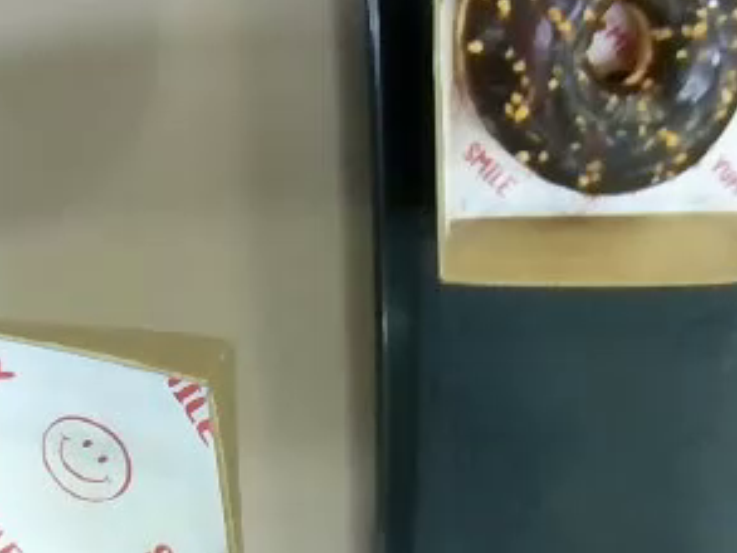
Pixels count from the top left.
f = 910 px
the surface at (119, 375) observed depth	12.7 centimeters.
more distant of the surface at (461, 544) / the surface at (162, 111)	The surface at (461, 544).
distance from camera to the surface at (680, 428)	34.6 centimeters.
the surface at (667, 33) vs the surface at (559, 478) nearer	The surface at (667, 33).
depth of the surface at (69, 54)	26.9 centimeters.
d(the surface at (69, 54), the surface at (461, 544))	23.6 centimeters.
